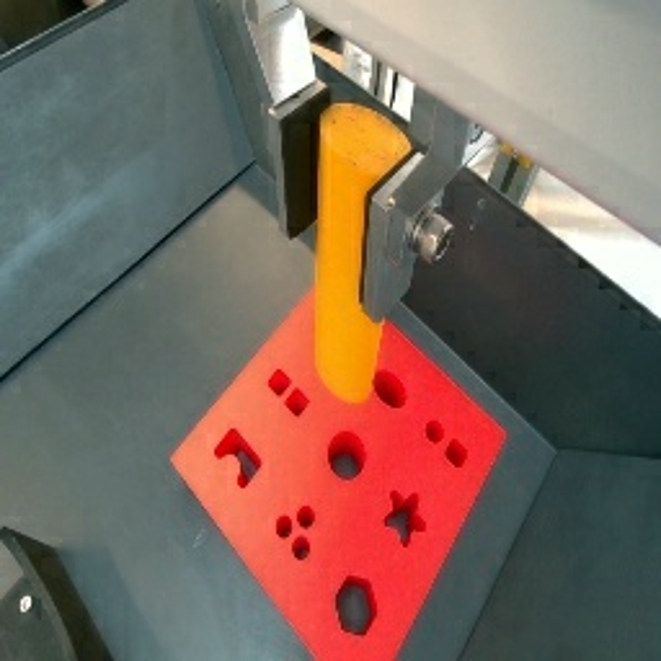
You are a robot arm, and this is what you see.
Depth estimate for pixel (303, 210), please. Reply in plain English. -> From where the picture was taken, pixel (303, 210) is about 15.4 centimeters away.
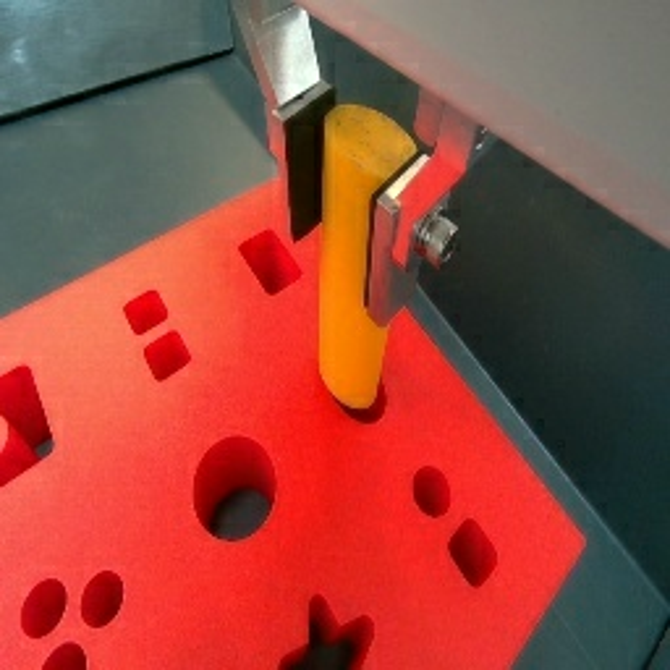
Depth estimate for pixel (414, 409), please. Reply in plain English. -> From where the picture was taken, pixel (414, 409) is about 20.3 centimeters away.
